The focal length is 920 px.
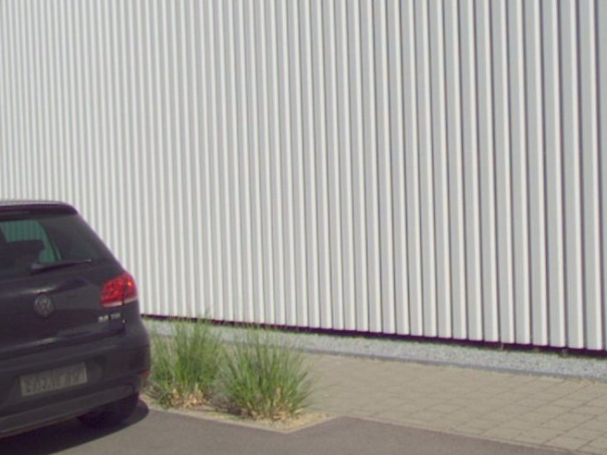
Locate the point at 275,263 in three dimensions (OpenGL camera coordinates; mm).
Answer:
(-261, -337, -8991)

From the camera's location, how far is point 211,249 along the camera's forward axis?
9.62 metres

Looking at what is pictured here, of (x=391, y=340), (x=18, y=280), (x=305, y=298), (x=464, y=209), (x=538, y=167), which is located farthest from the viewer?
(x=305, y=298)

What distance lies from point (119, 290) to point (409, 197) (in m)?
3.31

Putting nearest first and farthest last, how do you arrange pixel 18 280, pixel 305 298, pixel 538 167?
pixel 18 280
pixel 538 167
pixel 305 298

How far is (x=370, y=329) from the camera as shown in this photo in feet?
27.1

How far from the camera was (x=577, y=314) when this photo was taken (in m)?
6.89

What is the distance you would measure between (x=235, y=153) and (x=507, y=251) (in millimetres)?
3208

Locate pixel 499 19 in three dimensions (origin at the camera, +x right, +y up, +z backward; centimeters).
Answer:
(156, 160, -724)

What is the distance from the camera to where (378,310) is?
26.8ft

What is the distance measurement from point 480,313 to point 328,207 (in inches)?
71.7

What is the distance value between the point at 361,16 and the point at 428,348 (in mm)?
2907

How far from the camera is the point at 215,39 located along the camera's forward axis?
372 inches

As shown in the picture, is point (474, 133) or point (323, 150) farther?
point (323, 150)

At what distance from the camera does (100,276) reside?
17.1 feet

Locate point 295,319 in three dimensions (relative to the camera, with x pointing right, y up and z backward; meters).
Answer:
(-0.07, -0.85, -8.81)

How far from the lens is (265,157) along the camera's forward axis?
904 centimetres

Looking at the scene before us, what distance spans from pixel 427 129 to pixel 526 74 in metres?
0.99

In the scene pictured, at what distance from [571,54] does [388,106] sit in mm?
1747

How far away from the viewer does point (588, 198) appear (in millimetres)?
6823

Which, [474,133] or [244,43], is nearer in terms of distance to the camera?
[474,133]

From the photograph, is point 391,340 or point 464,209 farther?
point 391,340

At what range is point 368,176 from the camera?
817cm
